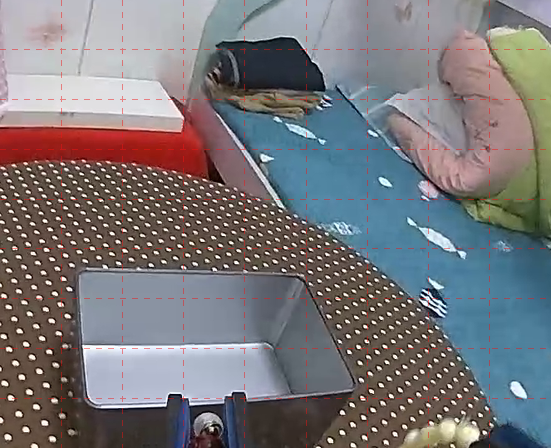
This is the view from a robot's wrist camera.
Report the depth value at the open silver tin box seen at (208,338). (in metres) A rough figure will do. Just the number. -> 0.3
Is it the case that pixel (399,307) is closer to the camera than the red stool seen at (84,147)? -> Yes.
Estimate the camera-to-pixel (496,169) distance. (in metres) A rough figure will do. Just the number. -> 1.4
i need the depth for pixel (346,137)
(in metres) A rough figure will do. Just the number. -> 1.6
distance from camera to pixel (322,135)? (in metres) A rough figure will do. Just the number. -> 1.5
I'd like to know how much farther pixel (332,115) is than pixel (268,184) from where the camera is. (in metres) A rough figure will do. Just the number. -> 0.5
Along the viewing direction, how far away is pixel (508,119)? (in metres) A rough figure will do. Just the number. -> 1.4
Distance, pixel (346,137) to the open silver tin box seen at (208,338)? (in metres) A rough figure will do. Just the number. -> 1.3
